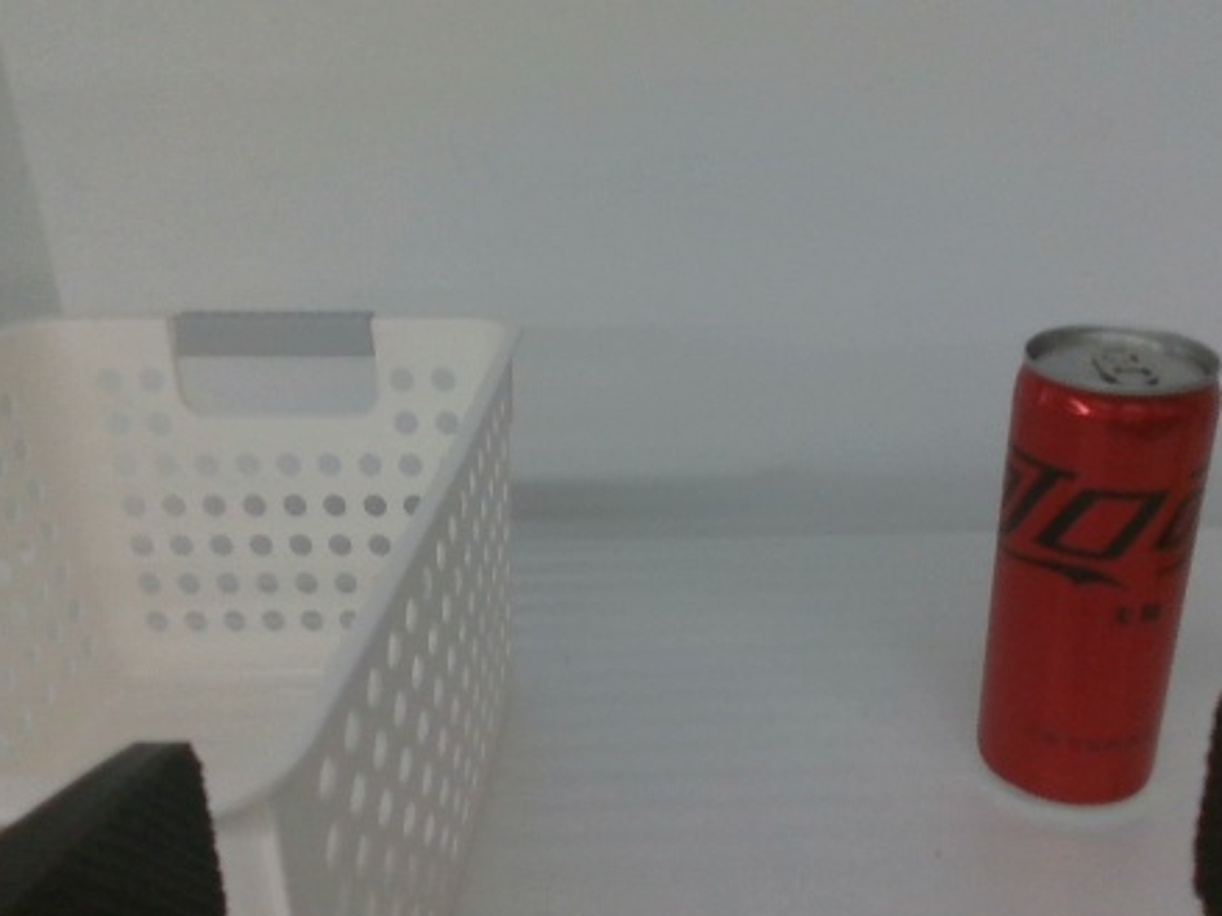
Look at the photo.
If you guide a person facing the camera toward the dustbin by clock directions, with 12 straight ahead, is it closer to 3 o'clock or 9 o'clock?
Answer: 3 o'clock
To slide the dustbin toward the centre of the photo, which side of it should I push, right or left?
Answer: left
